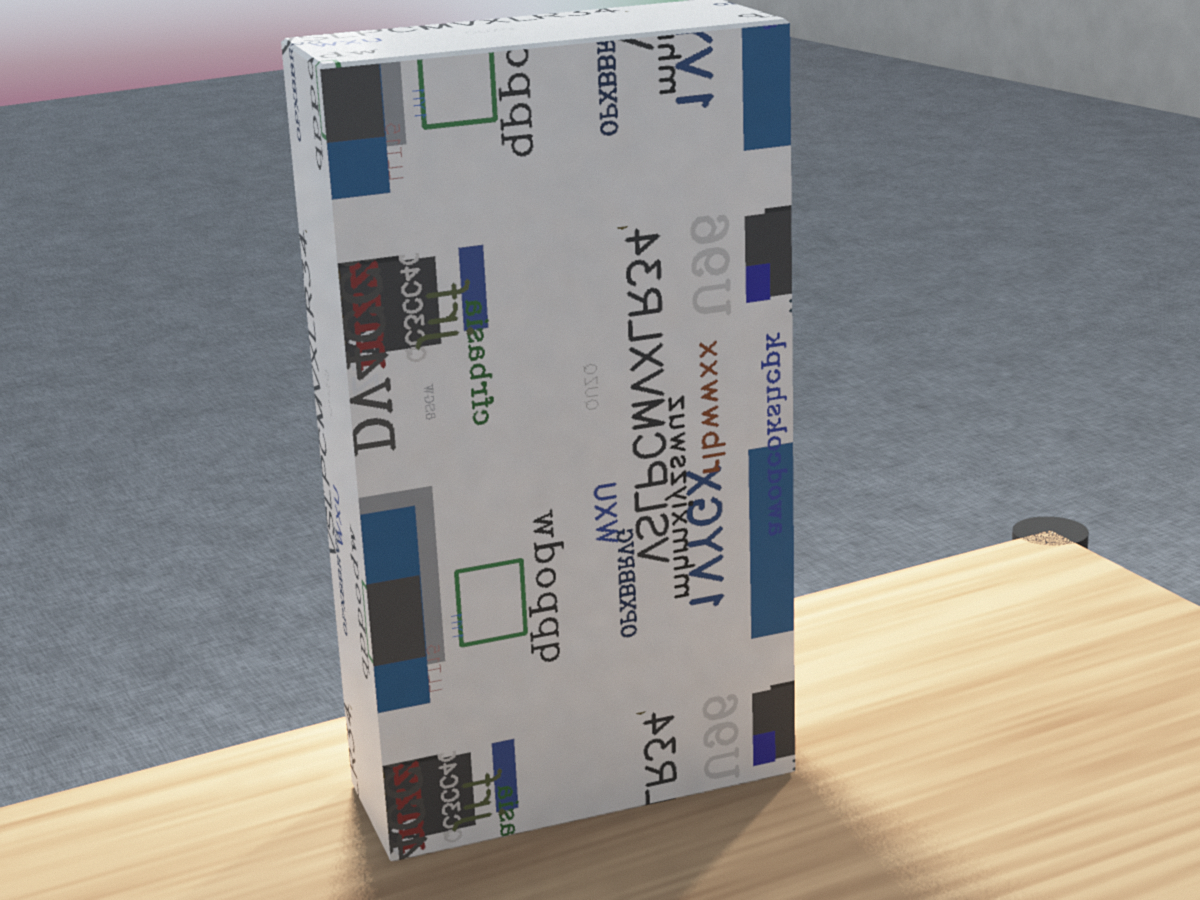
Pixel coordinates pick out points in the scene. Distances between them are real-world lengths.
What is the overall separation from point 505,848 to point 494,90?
0.515 feet

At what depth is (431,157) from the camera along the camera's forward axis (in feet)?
1.21

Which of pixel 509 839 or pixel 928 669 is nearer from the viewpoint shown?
pixel 509 839

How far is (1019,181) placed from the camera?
344.5 cm

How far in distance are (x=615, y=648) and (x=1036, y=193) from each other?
307.0cm

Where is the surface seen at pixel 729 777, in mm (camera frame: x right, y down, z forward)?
(28, 71, 435)

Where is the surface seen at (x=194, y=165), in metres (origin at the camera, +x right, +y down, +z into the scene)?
(-0.778, -0.546, 3.844)

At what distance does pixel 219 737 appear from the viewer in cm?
168.4

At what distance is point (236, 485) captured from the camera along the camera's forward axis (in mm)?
2234

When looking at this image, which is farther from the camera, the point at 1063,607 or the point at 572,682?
the point at 1063,607

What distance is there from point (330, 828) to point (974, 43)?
418.5cm

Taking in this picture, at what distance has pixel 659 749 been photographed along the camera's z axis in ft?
1.40

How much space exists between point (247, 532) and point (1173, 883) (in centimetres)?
177.6

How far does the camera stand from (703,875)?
1.327 feet

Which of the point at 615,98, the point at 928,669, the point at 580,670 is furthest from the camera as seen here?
the point at 928,669

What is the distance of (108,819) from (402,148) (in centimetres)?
16.8

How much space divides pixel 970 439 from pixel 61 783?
1115mm

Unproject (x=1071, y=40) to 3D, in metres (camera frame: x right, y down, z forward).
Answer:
(0.974, -0.846, 4.139)

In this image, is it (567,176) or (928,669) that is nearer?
(567,176)

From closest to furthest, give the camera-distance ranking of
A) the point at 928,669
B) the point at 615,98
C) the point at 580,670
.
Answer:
the point at 615,98 < the point at 580,670 < the point at 928,669

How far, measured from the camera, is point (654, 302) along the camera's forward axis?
39.3 centimetres

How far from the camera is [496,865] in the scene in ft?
1.35

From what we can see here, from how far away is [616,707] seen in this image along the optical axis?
0.42 m
